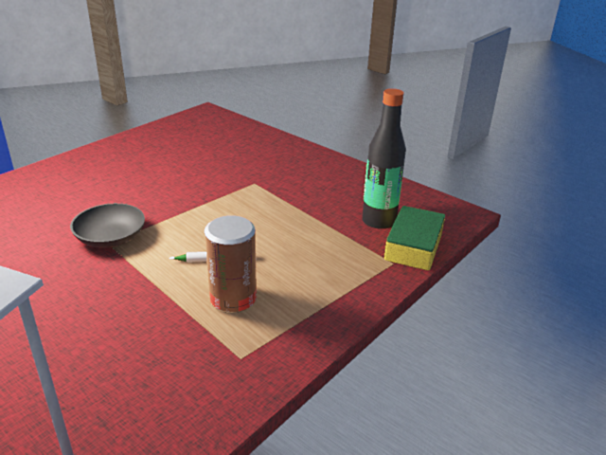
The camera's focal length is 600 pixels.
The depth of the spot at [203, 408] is 69.0 cm.
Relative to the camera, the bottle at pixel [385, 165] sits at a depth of 95.3 cm.
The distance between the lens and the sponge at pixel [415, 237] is 92.4 cm.
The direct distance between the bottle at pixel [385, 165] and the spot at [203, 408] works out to 47.3 cm.
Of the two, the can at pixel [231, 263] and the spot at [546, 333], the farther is the spot at [546, 333].
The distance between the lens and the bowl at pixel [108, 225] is 99.5 cm.
